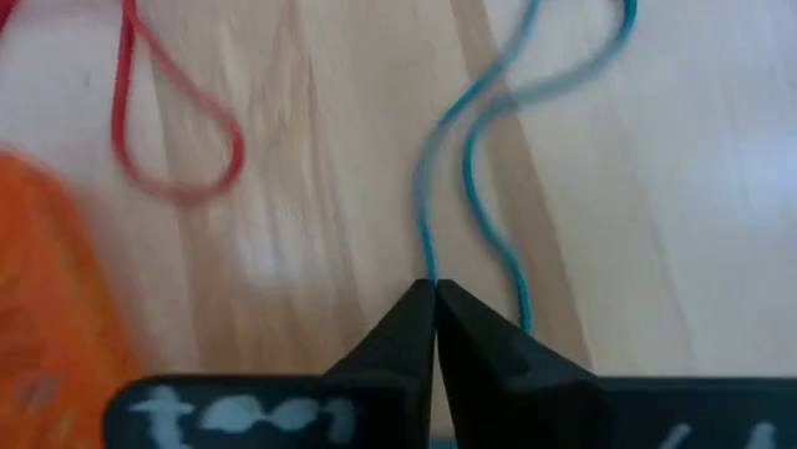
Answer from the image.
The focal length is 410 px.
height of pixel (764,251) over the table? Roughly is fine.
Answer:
Its height is 0 centimetres.
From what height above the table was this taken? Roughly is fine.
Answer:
It's 12 centimetres up.
